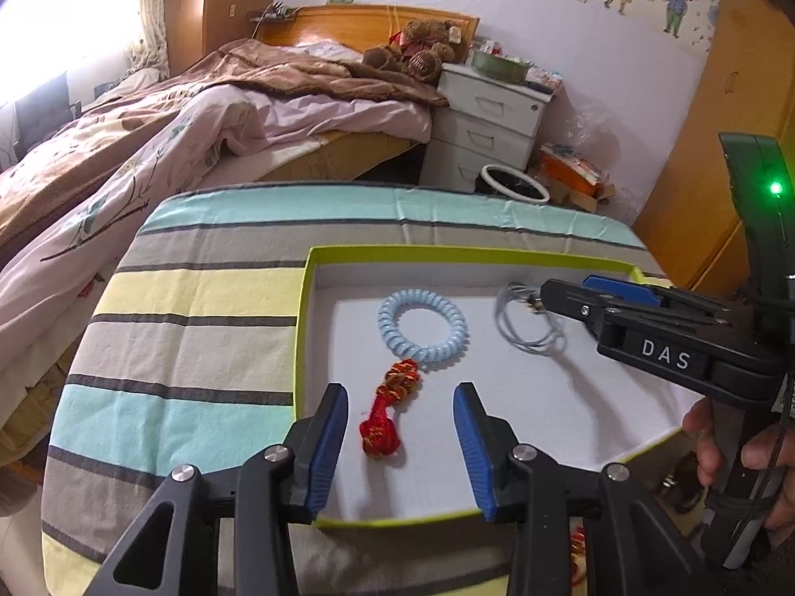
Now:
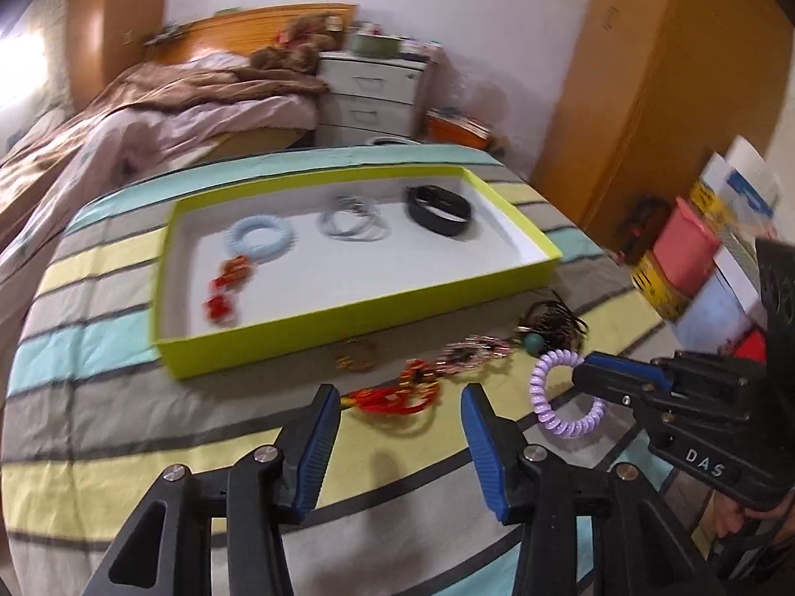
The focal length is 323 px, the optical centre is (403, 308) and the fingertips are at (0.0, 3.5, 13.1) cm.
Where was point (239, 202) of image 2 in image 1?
[394, 266]
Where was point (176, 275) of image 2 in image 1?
[311, 359]
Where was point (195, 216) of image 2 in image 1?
[336, 271]
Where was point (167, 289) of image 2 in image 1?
[305, 382]
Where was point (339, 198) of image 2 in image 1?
[512, 284]
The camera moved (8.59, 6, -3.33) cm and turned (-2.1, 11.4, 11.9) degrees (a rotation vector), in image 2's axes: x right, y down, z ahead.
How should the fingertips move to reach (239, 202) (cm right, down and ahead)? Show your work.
Same point in image 1: (394, 266)
Lens distortion: too large to triangulate
Depth ~ 23.4 cm
Right of the camera ~ -13.7 cm
Down from the camera ~ -8.8 cm
From the fingertips = (right, down, depth) - fingertips = (-13.7, -8.8, 23.4) - (0.0, 3.5, 13.1) = (-13.7, -12.3, 10.3) cm
Is that point where the fingertips would close? no
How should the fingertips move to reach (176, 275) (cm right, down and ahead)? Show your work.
Same point in image 1: (311, 359)
Lens distortion: too large to triangulate
Depth ~ 18.3 cm
Right of the camera ~ -15.8 cm
Down from the camera ~ -2.3 cm
From the fingertips = (right, down, depth) - fingertips = (-15.8, -2.3, 18.3) - (0.0, 3.5, 13.1) = (-15.8, -5.8, 5.2) cm
Is that point where the fingertips would close? no
